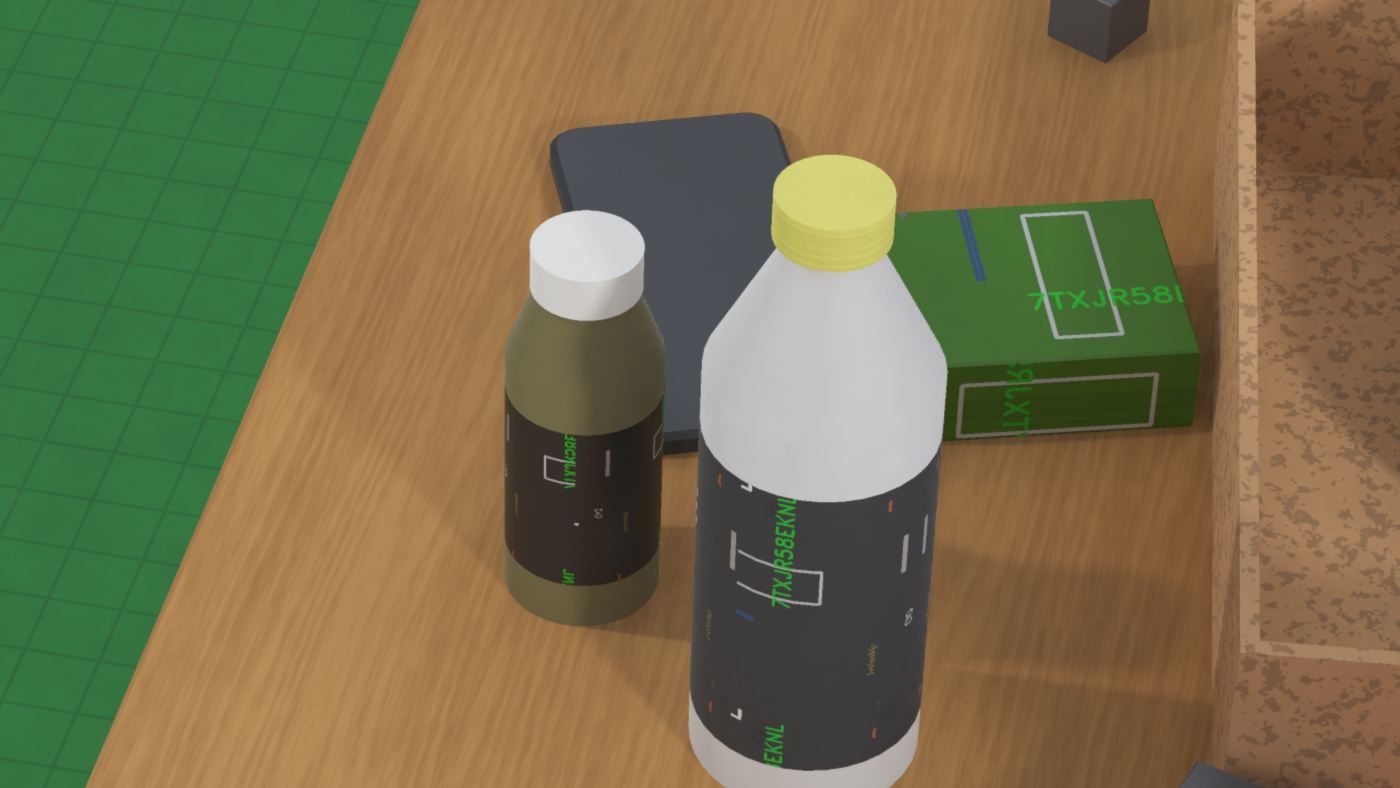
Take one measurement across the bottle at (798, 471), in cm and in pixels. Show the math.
True size ≈ 6.1 cm
Endpoints: (698, 467), (938, 478)
Size in pixels = √((938 - 698)² + (478 - 467)²) = 240 px
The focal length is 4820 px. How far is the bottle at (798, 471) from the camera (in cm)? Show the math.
Distance from the camera = focal length · true size / size in pixels = 4820 · 6.1 / 240 = 122.5 cm
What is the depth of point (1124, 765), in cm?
128.6
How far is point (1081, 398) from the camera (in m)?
1.380
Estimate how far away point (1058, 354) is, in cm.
137.0
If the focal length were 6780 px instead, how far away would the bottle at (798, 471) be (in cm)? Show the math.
Distance from the camera = focal length · true size / size in pixels = 6780 · 6.1 / 240 = 172.3 cm
